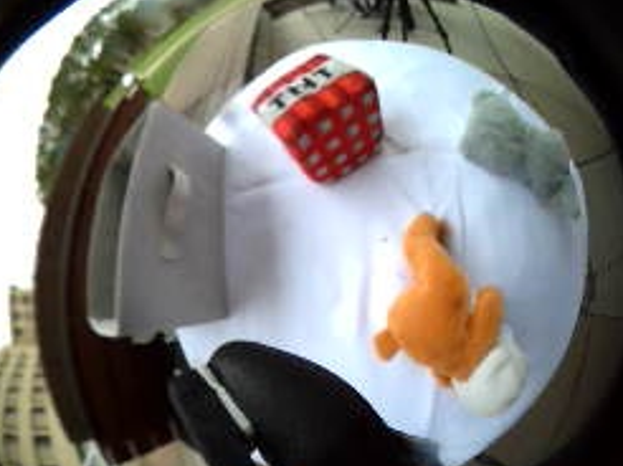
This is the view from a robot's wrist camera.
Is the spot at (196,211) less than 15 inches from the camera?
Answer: yes
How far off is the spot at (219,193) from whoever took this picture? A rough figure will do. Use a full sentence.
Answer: The estimated depth of the spot at (219,193) from the camera is 11 inches.
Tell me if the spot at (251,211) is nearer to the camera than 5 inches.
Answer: no
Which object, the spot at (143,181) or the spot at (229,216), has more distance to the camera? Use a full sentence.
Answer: Of the spot at (143,181) and the spot at (229,216), the more distant from the viewpoint is the spot at (229,216).
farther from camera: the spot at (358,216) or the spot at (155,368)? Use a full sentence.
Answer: Between the spot at (358,216) and the spot at (155,368), the greater distance from the camera belongs to the spot at (155,368).
